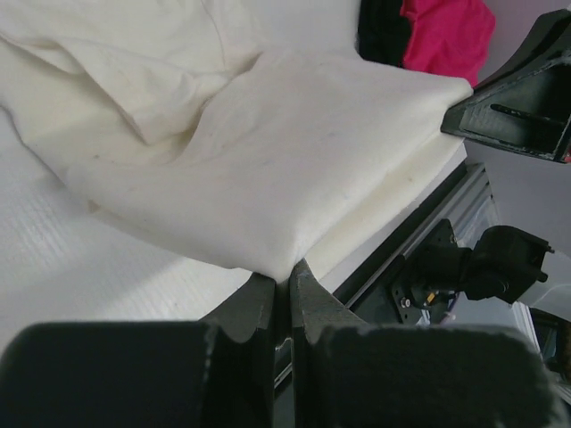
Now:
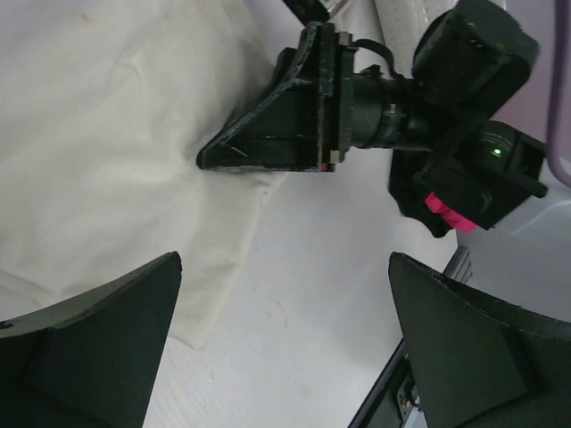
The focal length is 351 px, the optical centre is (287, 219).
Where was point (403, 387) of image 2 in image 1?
[400, 283]
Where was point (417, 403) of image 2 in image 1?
[424, 307]
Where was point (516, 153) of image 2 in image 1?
moved
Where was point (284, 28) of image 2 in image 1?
out of view
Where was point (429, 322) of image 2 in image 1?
on the gripper
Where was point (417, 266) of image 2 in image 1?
on the gripper
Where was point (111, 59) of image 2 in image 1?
out of view
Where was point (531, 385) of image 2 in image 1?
on the gripper
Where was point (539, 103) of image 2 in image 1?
out of view
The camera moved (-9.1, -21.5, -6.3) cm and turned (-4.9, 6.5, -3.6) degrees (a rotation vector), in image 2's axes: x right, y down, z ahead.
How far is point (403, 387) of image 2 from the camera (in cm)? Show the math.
Same point in image 1: (400, 283)
Lens distortion: small
With the camera's turn undone = (400, 283) rotated by (4.9, -6.5, 3.6) degrees = (353, 256)
Disparity in y = 256 - 387 = -131 px
Pixels from centre = 256 - 219 = 37 px
Depth = (focal length * move down - pixels from centre * move ahead) / disparity = (351 * (-21.5) - 37 * (-6.3)) / (-131) = (-7546.5 - (-233.1)) / (-131) = -7313.4 / (-131) = 55.8 cm
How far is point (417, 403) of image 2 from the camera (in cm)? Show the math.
Same point in image 1: (424, 307)
Lens distortion: small
With the camera's turn undone = (424, 307) rotated by (4.9, -6.5, 3.6) degrees = (373, 280)
Disparity in y = 280 - 403 = -123 px
Pixels from centre = 280 - 219 = 61 px
Depth = (focal length * move down - pixels from centre * move ahead) / disparity = (351 * (-21.5) - 61 * (-6.3)) / (-123) = (-7546.5 - (-384.3)) / (-123) = -7162.2 / (-123) = 58.2 cm
